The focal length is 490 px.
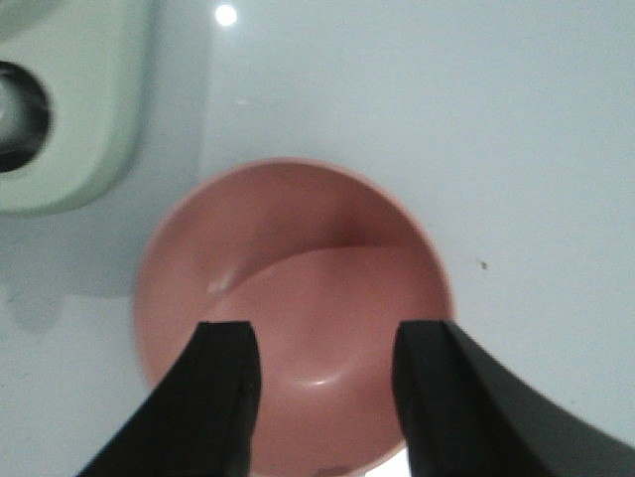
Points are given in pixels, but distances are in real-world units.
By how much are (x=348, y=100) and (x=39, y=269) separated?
196 millimetres

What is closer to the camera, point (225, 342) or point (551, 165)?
point (225, 342)

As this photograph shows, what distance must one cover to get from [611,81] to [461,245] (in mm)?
122

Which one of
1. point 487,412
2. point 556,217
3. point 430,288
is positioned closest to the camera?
point 487,412

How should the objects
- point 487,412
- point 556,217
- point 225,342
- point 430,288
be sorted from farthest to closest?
point 556,217, point 430,288, point 225,342, point 487,412

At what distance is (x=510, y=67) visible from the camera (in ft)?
0.897

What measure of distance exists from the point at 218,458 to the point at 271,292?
0.183 meters

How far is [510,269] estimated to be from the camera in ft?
0.859

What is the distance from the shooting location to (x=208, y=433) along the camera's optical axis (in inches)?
2.99

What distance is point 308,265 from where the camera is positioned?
25.5 cm

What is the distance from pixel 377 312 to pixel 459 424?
0.164 metres

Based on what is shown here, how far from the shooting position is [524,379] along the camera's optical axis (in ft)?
0.838

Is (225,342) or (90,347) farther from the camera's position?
(90,347)

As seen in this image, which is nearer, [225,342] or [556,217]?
[225,342]

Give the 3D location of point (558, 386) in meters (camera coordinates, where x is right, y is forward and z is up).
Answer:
(0.126, 0.255, -0.082)

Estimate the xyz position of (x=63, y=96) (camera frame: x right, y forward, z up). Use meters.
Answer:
(-0.111, 0.219, 0.058)

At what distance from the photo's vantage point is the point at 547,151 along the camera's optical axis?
0.268 meters

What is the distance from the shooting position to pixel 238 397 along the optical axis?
87mm

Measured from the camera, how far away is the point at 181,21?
11.12 inches

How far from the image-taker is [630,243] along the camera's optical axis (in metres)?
0.261

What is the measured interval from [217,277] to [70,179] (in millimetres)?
80

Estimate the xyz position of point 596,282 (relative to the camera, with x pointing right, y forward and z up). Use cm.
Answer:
(14.8, 25.9, -2.9)
